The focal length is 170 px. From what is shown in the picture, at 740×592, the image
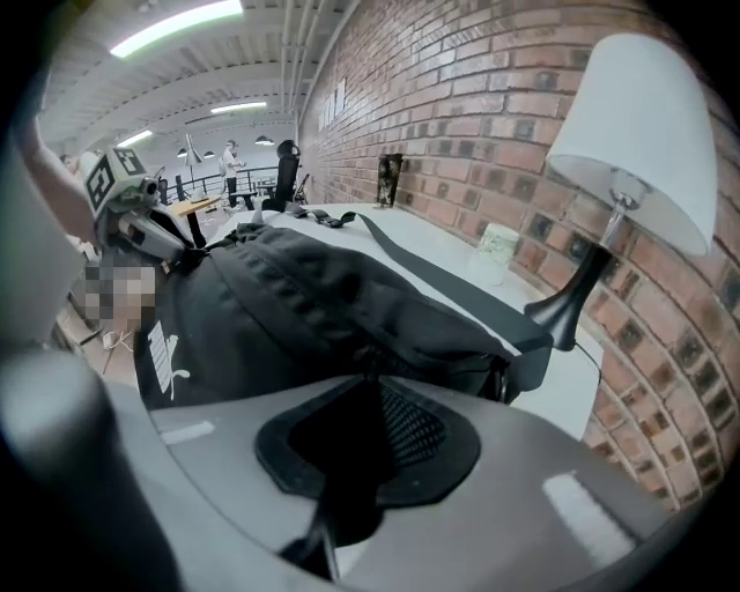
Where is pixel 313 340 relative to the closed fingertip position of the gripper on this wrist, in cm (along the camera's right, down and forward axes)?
(-3.1, -2.1, 0.1)

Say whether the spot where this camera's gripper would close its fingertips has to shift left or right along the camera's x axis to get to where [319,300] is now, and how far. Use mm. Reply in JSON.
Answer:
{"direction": "left", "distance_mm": 33}

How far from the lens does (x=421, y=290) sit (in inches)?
8.83

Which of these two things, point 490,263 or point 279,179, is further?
point 279,179

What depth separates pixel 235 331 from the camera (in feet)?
0.321

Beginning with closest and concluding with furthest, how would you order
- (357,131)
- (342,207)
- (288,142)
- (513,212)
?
(513,212), (342,207), (357,131), (288,142)

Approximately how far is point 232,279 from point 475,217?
19.03 inches

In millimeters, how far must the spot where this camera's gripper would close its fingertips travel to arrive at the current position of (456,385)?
63

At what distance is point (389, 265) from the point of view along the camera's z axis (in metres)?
0.270

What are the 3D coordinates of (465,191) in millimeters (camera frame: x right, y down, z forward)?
(237, -257, 384)

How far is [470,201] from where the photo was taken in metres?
0.382

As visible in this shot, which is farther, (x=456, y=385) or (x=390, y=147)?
(x=390, y=147)

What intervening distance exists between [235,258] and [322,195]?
234.6cm

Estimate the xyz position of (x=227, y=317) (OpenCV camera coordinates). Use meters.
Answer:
(-0.104, 0.019, 0.103)

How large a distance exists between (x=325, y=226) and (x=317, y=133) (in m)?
2.603

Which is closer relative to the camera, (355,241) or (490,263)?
(490,263)

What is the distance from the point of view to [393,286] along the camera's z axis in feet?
0.475

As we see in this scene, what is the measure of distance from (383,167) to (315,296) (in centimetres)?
60.8

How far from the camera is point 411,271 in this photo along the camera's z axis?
25.9 centimetres

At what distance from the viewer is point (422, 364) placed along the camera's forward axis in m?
0.108

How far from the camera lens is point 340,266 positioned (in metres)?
0.154

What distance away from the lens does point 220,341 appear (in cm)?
9.1

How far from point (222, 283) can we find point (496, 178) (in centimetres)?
50.3

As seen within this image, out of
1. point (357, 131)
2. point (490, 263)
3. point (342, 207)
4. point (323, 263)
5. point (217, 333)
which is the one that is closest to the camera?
point (217, 333)

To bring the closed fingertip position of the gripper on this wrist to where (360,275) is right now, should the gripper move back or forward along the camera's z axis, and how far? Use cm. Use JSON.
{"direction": "forward", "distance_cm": 4.6}

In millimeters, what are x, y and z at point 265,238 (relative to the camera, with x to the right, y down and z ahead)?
(-124, -61, 178)

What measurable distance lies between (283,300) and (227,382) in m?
0.065
